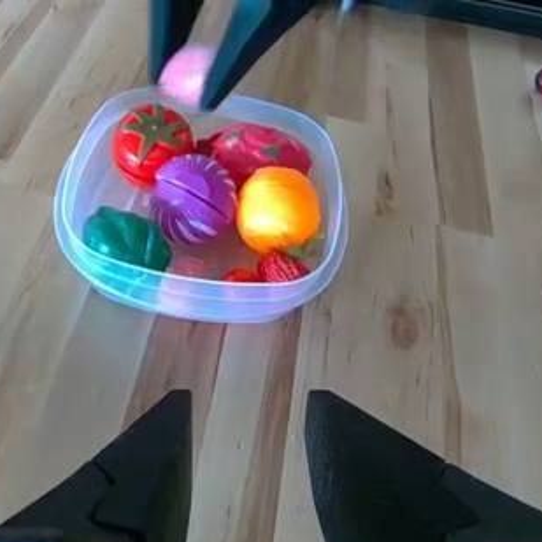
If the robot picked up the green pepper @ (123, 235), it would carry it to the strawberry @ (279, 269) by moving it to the right in the frame.
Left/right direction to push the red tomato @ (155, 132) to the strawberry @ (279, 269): right.
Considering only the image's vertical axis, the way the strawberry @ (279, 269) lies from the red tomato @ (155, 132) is down.
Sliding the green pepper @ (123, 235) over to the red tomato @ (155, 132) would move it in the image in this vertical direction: up.
